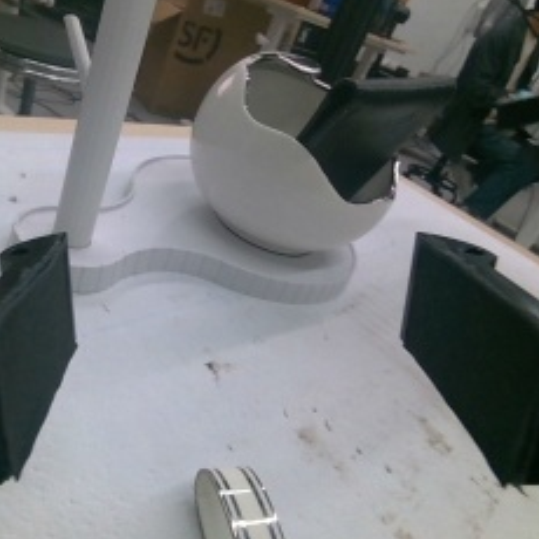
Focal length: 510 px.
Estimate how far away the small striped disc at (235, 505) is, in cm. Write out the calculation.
True size ≈ 2.6 cm
Edges: (195, 505), (273, 505)
Apparent size = 273 - 195 = 78 px
Depth = focal length · true size / apparent size = 510 · 2.6 / 78 = 17.0 cm
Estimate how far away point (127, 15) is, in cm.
20.3
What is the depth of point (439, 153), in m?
3.25
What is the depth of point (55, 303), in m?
0.10
